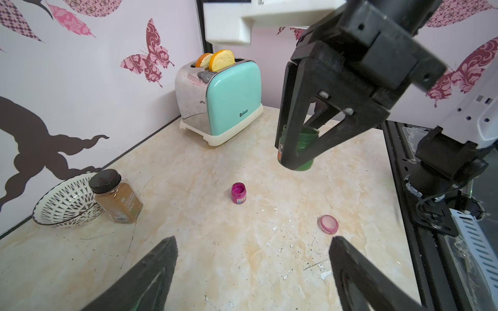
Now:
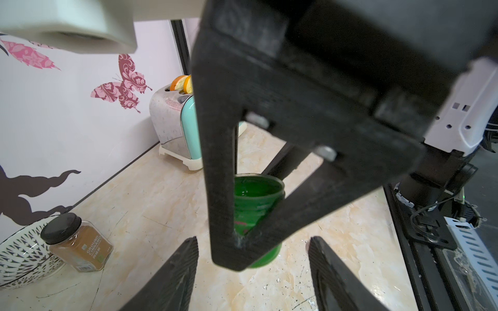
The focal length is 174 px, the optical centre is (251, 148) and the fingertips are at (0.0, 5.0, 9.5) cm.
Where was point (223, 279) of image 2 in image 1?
[242, 240]
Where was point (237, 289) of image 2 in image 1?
[255, 250]
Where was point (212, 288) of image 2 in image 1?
[233, 247]
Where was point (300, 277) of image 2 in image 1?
[312, 245]
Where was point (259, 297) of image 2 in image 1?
[274, 257]
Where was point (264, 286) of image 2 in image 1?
[279, 249]
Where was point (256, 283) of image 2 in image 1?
[272, 246]
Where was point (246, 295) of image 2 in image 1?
[263, 255]
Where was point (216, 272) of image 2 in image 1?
[236, 234]
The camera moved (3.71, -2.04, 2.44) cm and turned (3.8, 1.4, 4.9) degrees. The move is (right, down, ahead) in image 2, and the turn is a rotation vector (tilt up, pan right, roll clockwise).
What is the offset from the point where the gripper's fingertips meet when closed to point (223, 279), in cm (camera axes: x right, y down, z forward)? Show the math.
Same point in image 1: (242, 240)
Lens distortion: small
Corrected for the turn = (242, 240) rotated by (-3.8, -1.4, -4.9) degrees = (246, 256)
Shift in x = 246 - 223 = 23 px
Pixels from centre = 246 - 251 = -5 px
Depth = (focal length * move right - pixels from centre * move ahead) / shift = (174 * 3.71 - (-5) * 2.44) / 23 = (645.54 - (-12.2)) / 23 = 657.74 / 23 = 28.6 cm
Right of the camera ≈ -4.5 cm
Down from the camera ≈ 20.2 cm
From the fingertips = (right, down, depth) - fingertips = (-4.5, 20.2, 28.6) - (0.0, 5.0, 9.5) = (-4.5, 15.2, 19.1) cm
Would the fingertips close on that exact spot? no
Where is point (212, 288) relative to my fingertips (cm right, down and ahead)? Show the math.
Same point in image 1: (233, 247)
Lens distortion: small
Corrected for the turn = (233, 247) rotated by (-3.8, -1.4, -4.9) degrees = (237, 265)
Shift in x = 237 - 212 = 25 px
Pixels from centre = 237 - 251 = -14 px
Depth = (focal length * move right - pixels from centre * move ahead) / shift = (174 * 3.71 - (-14) * 2.44) / 25 = (645.54 - (-34.16)) / 25 = 679.7 / 25 = 27.2 cm
Right of the camera ≈ -6.0 cm
Down from the camera ≈ 20.5 cm
From the fingertips = (right, down, depth) - fingertips = (-6.0, 20.5, 27.2) - (0.0, 5.0, 9.5) = (-6.0, 15.5, 17.7) cm
Would the fingertips close on that exact spot? no
